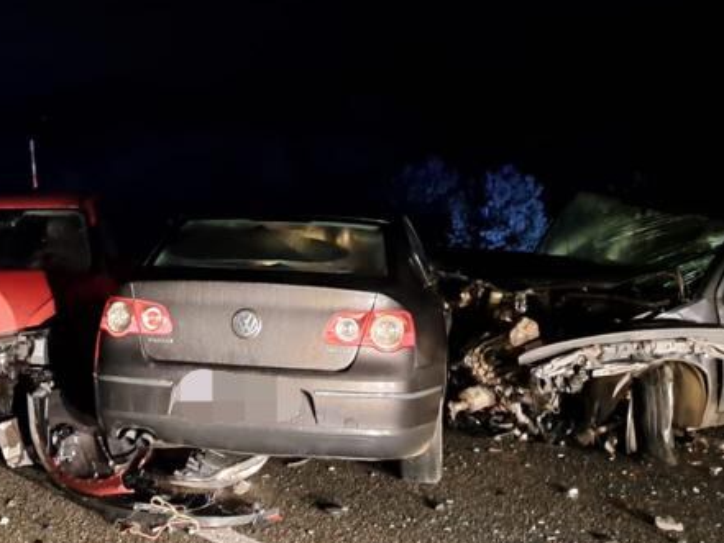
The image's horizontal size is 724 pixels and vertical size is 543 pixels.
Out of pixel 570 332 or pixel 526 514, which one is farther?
pixel 570 332

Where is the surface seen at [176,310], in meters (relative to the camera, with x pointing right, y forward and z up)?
(-0.88, 5.41, -0.19)

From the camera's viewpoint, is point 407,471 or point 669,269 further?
point 669,269

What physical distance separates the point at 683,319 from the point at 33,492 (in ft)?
12.5

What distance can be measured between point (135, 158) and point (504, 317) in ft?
124

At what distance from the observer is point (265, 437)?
5378mm

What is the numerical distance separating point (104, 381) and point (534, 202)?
639 inches

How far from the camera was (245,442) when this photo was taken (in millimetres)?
5419

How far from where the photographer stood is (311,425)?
17.6 feet

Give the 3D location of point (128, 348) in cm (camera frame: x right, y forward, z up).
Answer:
(-112, 547, -37)

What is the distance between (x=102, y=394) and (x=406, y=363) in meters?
1.47

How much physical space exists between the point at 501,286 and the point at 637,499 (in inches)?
69.4

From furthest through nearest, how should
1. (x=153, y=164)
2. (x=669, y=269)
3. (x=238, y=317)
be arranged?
(x=153, y=164)
(x=669, y=269)
(x=238, y=317)

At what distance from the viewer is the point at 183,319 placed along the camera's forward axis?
540 cm

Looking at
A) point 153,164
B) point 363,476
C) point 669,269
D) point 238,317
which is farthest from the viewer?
point 153,164

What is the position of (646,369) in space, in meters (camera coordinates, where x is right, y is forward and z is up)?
(1.62, 7.07, -0.57)

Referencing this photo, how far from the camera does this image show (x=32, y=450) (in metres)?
6.25

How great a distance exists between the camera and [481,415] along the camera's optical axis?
23.6ft

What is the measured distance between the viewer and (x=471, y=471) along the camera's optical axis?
21.9 feet

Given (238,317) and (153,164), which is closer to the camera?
(238,317)

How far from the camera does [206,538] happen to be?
5.36 metres

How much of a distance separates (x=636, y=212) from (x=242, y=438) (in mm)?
4578

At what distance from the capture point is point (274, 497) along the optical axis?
19.6ft
